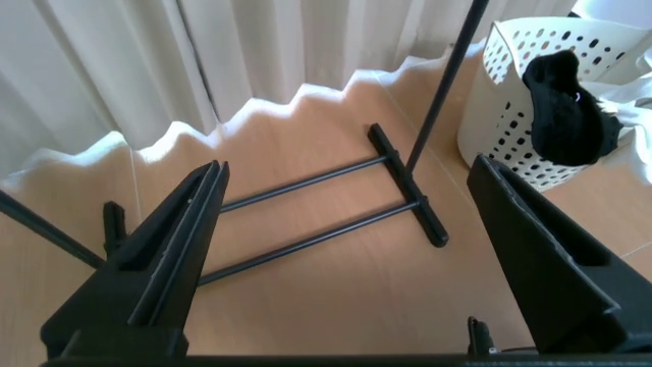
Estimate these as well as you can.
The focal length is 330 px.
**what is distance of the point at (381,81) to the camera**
approx. 45.8 inches

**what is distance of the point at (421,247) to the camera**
approx. 32.9 inches

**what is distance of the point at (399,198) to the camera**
approx. 35.9 inches

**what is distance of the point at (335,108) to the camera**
approx. 42.8 inches

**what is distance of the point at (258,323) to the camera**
approx. 28.8 inches

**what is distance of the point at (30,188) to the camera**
approx. 35.1 inches

